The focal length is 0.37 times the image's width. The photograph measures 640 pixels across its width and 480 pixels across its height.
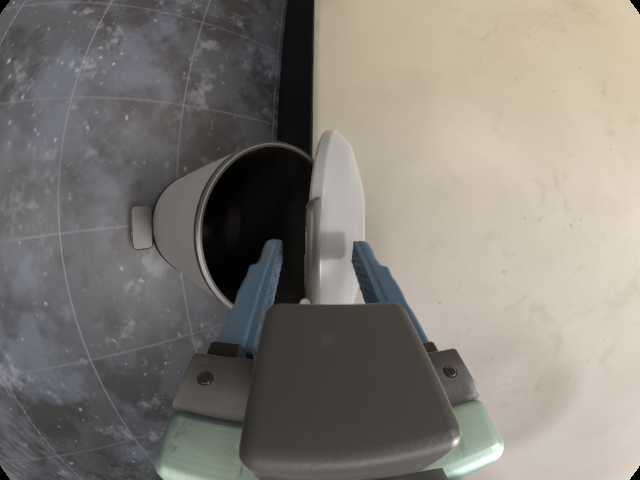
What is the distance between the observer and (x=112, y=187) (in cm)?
36.5

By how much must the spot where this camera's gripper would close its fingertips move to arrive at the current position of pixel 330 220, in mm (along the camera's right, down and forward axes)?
(9, -22, -1)

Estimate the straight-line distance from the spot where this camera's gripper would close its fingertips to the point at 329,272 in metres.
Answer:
0.019

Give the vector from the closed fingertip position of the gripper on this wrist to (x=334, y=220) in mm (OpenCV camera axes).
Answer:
(12, -22, 2)

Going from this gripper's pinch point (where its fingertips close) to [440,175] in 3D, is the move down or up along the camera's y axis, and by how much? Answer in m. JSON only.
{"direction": "up", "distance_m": 0.135}

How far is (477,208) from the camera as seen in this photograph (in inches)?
14.64

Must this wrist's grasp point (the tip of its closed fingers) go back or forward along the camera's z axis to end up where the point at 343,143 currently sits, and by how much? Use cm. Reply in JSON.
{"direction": "forward", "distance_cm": 4.2}

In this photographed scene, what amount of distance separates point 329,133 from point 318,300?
148 millimetres

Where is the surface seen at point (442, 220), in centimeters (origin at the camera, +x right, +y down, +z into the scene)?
(24.1, -3.8, 42.2)

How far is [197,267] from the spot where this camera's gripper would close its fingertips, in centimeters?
16.1

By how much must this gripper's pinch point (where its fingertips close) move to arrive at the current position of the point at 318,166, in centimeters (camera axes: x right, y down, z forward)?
(0.1, -6.4, 0.5)

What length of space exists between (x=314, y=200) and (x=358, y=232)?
0.077 m

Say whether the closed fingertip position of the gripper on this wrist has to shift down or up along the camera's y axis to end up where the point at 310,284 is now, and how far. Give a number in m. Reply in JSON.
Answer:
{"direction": "down", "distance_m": 0.020}

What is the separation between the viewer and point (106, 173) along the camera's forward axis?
13.74 inches

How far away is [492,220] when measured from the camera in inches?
13.96

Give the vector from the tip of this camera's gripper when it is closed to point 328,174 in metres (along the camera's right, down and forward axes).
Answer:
(0.008, -0.057, 0.004)

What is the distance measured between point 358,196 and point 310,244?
0.096m

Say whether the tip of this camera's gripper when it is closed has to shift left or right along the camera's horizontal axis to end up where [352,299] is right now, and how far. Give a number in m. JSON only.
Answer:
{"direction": "right", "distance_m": 0.035}

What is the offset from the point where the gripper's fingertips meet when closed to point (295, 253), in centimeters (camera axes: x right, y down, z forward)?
(-4.6, 1.9, 29.0)

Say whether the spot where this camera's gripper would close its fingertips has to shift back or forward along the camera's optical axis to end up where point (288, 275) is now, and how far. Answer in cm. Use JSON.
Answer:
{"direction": "forward", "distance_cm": 26.5}
